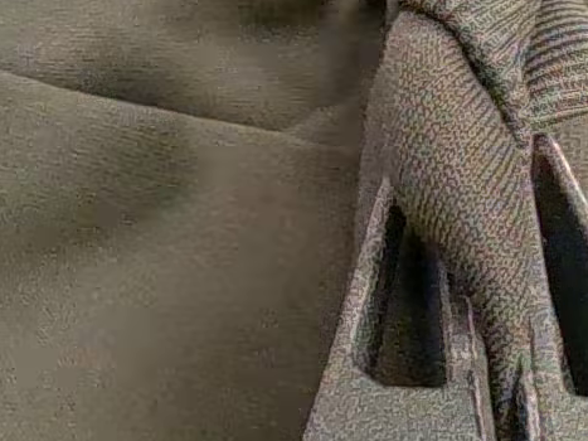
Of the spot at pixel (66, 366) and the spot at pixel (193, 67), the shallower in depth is the spot at pixel (66, 366).
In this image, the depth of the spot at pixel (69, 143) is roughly 149 mm.
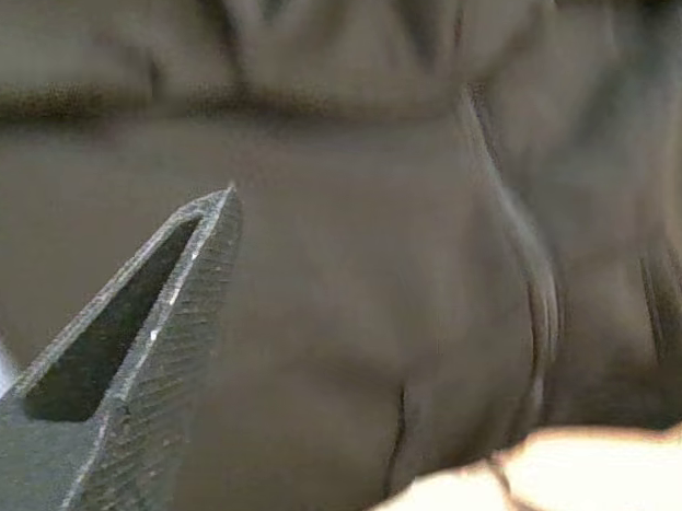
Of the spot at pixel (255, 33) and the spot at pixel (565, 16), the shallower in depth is the spot at pixel (255, 33).
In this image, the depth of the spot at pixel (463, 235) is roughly 389 mm.
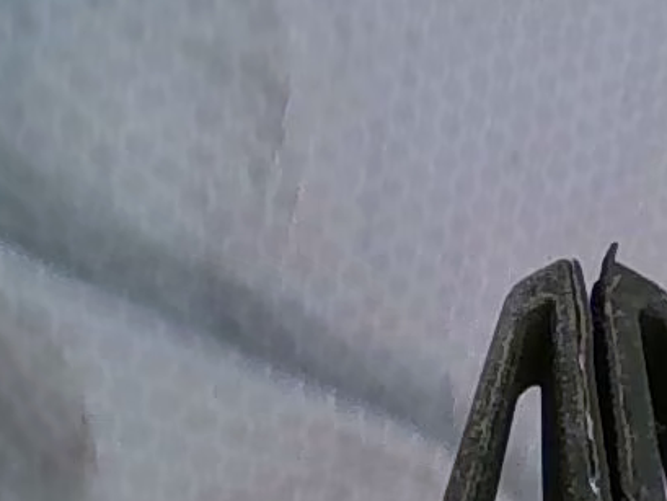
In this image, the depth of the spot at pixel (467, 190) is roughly 241 mm.
